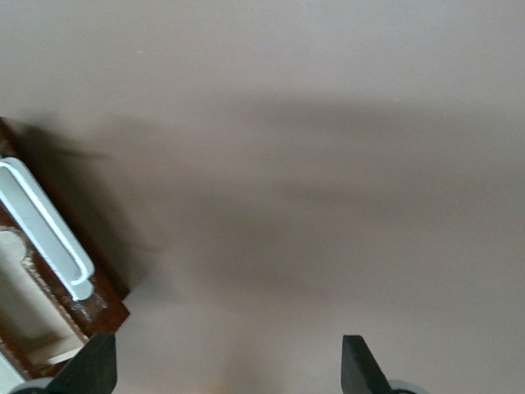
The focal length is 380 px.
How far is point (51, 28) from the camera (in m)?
0.518
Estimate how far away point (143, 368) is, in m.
0.773
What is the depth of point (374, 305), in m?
0.579
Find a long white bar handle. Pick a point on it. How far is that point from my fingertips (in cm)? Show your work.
Where the fingertips would meet: at (226, 321), depth ~ 16.3 cm
Long white bar handle: at (40, 228), depth ~ 45.4 cm
Ahead = object depth - fingertip depth = 45.4 - 16.3 = 29.1 cm
Right of the fingertips ~ -24.4 cm
Down from the fingertips ~ -1.7 cm
Distance = sqrt(ahead**2 + right**2 + down**2) = sqrt(29.1**2 + (-24.4)**2 + (-1.7)**2) = 38.0 cm
